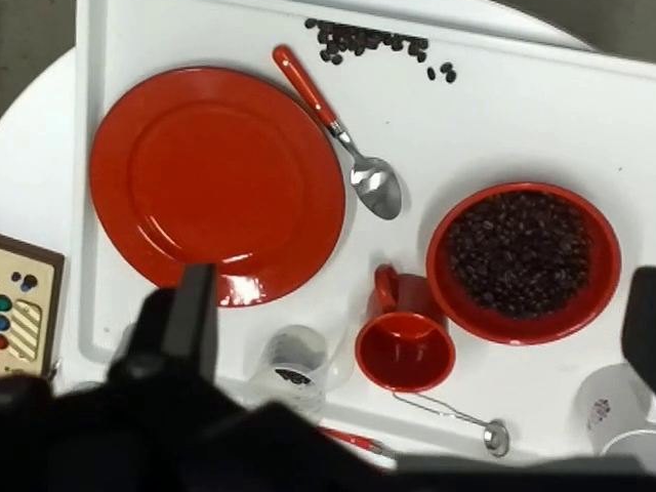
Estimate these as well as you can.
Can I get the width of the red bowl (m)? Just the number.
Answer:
0.165
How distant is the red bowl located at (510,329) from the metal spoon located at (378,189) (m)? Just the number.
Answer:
0.179
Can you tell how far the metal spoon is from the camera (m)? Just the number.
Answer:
0.706
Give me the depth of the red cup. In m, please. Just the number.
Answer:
0.725
